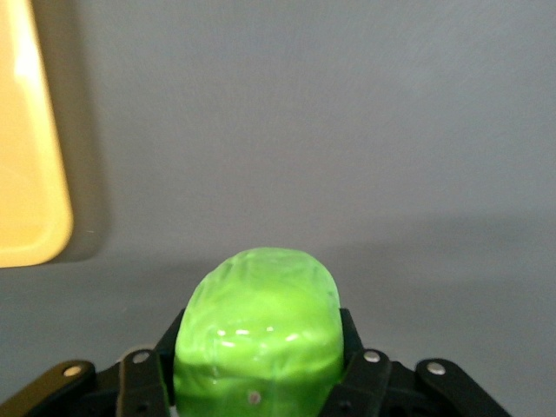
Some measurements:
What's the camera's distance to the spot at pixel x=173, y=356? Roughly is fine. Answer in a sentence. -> From the lens, the spot at pixel x=173, y=356 is about 124mm away.
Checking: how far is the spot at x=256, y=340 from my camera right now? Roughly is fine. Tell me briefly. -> The camera is separated from the spot at x=256, y=340 by 117mm.
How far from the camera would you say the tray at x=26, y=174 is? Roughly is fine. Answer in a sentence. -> By my estimate, the tray at x=26, y=174 is 250mm from the camera.
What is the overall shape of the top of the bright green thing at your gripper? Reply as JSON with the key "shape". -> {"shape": "rounded"}
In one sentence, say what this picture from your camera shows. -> It shows a glossy green object between black gripper jaws over a grey surface, with part of a smooth yellow object at the left edge.
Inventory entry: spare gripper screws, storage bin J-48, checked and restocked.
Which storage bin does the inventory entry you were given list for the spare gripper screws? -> Bin J-48
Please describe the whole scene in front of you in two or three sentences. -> A shiny, bright green object with a lumpy surface sits between the black jaws of my gripper at the bottom of the view. Part of a yellow object with a rounded corner shows at the upper left. The rest is a plain grey surface with soft shadows.
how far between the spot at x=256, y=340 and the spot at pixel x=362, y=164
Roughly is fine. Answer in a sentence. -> The spot at x=256, y=340 and the spot at pixel x=362, y=164 sit about 177mm from each other.
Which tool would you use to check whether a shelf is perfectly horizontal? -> A spirit level
